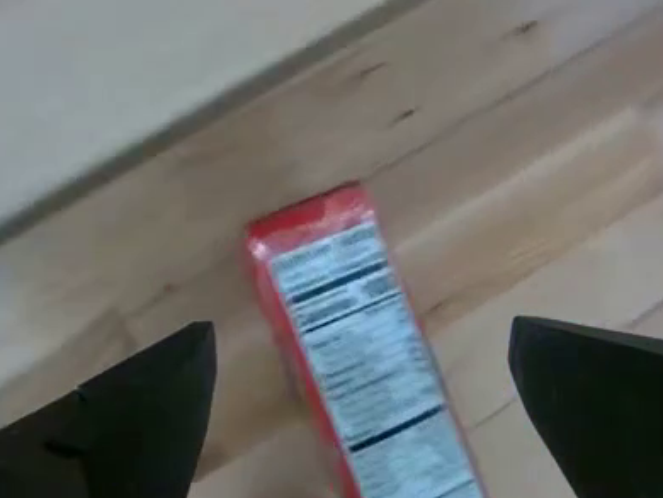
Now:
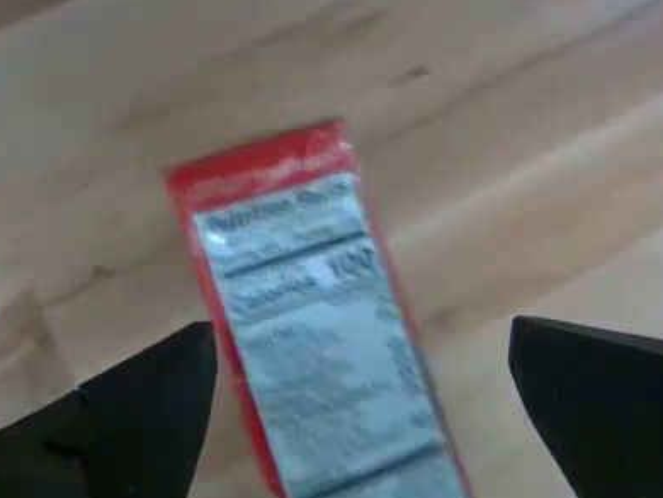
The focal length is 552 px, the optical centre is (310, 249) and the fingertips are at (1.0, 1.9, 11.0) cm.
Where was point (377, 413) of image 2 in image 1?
[400, 387]
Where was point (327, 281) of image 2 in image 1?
[362, 299]
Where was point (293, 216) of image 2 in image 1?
[335, 255]
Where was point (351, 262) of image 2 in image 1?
[378, 284]
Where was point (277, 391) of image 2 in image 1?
[332, 377]
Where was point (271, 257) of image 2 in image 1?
[322, 284]
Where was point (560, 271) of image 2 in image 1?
[524, 267]
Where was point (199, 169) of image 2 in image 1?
[268, 225]
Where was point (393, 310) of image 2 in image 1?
[409, 314]
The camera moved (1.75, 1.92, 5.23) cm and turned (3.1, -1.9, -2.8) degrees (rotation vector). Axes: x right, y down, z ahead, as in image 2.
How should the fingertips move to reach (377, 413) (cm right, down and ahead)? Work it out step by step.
In image 1: (400, 387)
Lens distortion: small
Corrected for the turn = (400, 387) rotated by (-3.1, 1.9, 2.8) degrees = (413, 425)
Disparity in x = 413 - 377 = 36 px
Pixels from centre = 413 - 310 = 103 px
Depth = (focal length · move right - pixels from centre · move ahead) / disparity = (552 · 1.75 - 103 · 5.23) / 36 = (966 - 538.69) / 36 = 427.31 / 36 = 11.9 cm
Right of the camera = (x - centre x) · depth / focal length = (377 - 310) · 11.9 / 552 = 1.4 cm
Down from the camera = (y - centre y) · depth / focal length = (413 - 249) · 11.9 / 552 = 3.5 cm
From the fingertips = (right, down, depth) - fingertips = (1.4, 3.5, 11.9) - (1.0, 1.9, 11.0) = (0.4, 1.6, 0.9) cm
Would closing now pinch that exact spot? no
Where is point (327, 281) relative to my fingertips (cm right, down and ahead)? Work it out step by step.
In image 1: (362, 299)
Lens distortion: small
Corrected for the turn = (362, 299) rotated by (-3.1, 1.9, 2.8) degrees = (378, 332)
Disparity in x = 378 - 327 = 51 px
Pixels from centre = 378 - 310 = 68 px
Depth = (focal length · move right - pixels from centre · move ahead) / disparity = (552 · 1.75 - 68 · 5.23) / 51 = (966 - 355.64) / 51 = 610.36 / 51 = 12.0 cm
Right of the camera = (x - centre x) · depth / focal length = (327 - 310) · 12.0 / 552 = 0.4 cm
Down from the camera = (y - centre y) · depth / focal length = (281 - 249) · 12.0 / 552 = 0.7 cm
From the fingertips = (right, down, depth) - fingertips = (0.4, 0.7, 12.0) - (1.0, 1.9, 11.0) = (-0.6, -1.2, 1.0) cm
Would closing now pinch that exact spot? maybe
